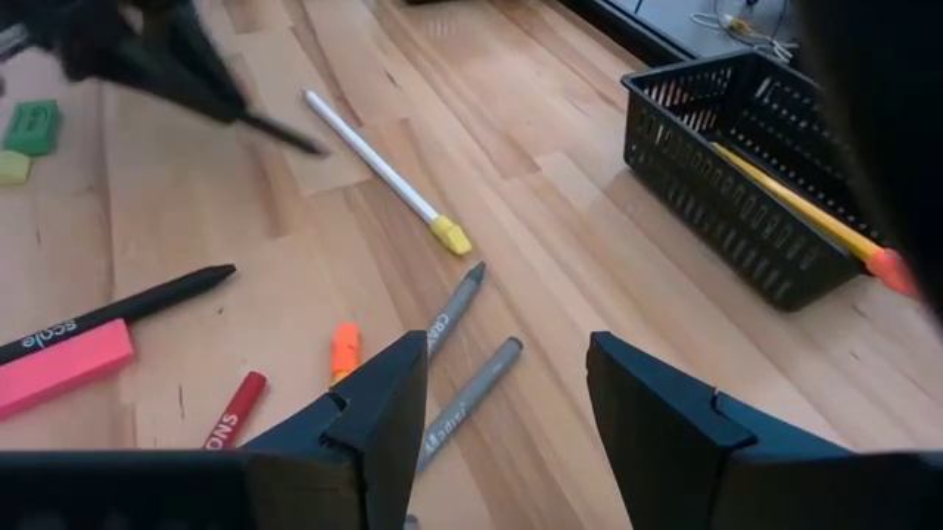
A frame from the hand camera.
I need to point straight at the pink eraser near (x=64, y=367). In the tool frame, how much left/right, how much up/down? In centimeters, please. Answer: To center the pink eraser near (x=64, y=367) on the tool axis, the gripper moves 16.7 cm left and 4.5 cm down.
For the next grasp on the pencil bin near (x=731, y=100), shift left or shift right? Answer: Compared with the jaws, the pencil bin near (x=731, y=100) is off to the right.
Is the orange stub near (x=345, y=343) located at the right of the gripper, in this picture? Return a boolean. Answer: False
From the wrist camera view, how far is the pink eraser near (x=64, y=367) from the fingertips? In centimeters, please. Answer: Measured at the fingertips, my distance to the pink eraser near (x=64, y=367) is 18.4 cm.
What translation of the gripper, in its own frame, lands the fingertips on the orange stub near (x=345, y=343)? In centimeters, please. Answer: Measured from the fingertips in the gripper's own frame, the orange stub near (x=345, y=343) lies 6.2 cm left, 4.3 cm down and 7.9 cm forward.
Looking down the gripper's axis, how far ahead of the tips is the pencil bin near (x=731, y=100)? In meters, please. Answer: The remaining forward travel before the fingers are even with the pencil bin near (x=731, y=100) is 0.232 m.
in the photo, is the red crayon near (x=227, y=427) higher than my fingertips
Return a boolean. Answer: False.
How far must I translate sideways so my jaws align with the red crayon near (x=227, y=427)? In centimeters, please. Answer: The lateral offset of the red crayon near (x=227, y=427) from the gripper fingertips is 9.9 cm left.
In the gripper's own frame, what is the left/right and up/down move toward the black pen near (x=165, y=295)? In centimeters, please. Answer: Aligning the claw with the black pen near (x=165, y=295) in gripper coordinates takes 14.3 cm left and 2.8 cm down.
